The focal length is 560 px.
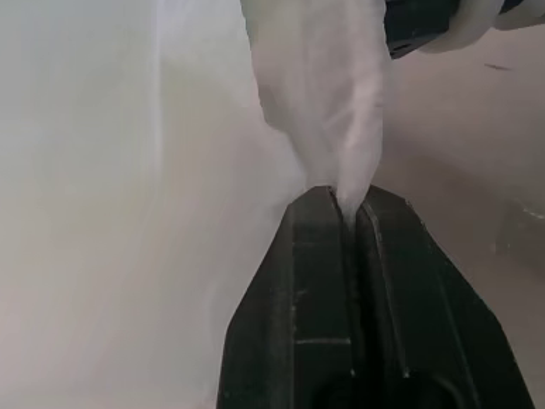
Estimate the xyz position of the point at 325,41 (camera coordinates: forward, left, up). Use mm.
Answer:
(99, -10, 29)

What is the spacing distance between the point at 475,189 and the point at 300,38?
182mm

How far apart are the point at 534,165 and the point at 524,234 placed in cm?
5.2

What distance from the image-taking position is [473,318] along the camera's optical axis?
63 millimetres

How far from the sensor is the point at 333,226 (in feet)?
0.25

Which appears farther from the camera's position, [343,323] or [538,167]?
[538,167]

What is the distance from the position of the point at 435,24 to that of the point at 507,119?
0.495ft

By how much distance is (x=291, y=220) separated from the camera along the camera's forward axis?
77 mm

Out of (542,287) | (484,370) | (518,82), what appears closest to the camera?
(484,370)

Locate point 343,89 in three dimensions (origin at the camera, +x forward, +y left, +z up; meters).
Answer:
(0.096, -0.012, 0.020)

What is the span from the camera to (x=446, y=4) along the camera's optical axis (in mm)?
168

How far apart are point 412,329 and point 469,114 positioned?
25.4 cm

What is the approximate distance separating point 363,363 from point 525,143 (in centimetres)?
26.6

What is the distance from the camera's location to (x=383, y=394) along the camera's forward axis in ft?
0.20

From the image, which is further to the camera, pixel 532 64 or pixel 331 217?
pixel 532 64

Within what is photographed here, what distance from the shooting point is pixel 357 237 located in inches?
3.07

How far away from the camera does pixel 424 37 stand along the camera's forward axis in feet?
0.57

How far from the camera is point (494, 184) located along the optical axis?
0.27m

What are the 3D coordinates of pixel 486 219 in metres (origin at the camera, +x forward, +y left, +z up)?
(0.249, -0.097, -0.007)

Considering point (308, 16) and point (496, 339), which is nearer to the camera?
point (496, 339)

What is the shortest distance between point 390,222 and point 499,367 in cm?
2.3

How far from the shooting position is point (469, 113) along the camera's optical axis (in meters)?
0.29

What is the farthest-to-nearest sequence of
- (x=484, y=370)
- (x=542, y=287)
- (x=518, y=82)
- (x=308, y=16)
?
(x=518, y=82), (x=542, y=287), (x=308, y=16), (x=484, y=370)
